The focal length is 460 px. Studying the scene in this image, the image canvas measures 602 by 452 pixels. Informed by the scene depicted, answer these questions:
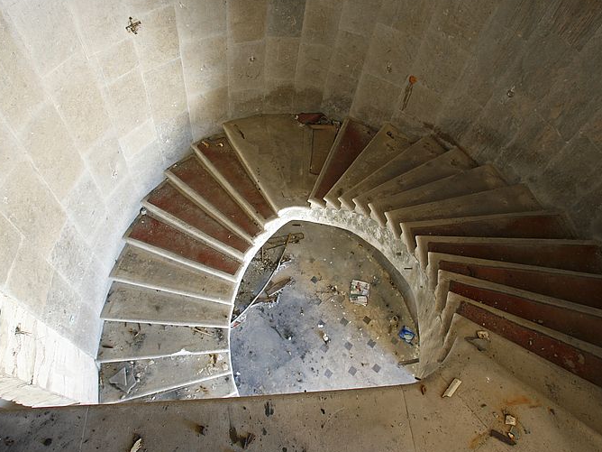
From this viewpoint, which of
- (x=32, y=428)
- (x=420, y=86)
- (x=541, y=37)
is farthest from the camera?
(x=420, y=86)

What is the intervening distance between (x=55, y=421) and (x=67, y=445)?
170mm

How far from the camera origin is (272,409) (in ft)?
9.82

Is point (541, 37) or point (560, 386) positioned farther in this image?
point (541, 37)

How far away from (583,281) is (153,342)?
15.4ft

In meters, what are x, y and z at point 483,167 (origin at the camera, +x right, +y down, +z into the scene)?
(2.09, -0.67, 5.26)

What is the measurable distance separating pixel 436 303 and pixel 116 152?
12.1 feet

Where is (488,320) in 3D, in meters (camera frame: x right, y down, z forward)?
(1.66, 0.84, 4.00)

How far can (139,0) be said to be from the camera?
4.24 metres

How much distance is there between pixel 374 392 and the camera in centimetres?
317

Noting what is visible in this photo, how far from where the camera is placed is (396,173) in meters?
5.51

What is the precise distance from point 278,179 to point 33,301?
10.3 ft

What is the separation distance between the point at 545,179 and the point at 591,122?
76 centimetres

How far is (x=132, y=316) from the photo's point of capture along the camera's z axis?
5486 mm

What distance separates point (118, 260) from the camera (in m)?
5.67

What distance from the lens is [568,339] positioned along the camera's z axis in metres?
3.78

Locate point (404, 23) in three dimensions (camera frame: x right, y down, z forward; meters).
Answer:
(1.11, -2.18, 4.99)

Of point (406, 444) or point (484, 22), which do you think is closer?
point (406, 444)

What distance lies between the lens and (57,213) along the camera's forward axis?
165 inches

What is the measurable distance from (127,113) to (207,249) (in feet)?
6.16

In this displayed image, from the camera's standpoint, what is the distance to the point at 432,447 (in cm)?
301

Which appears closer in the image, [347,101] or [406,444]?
[406,444]

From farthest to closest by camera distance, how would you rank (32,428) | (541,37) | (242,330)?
(242,330)
(541,37)
(32,428)
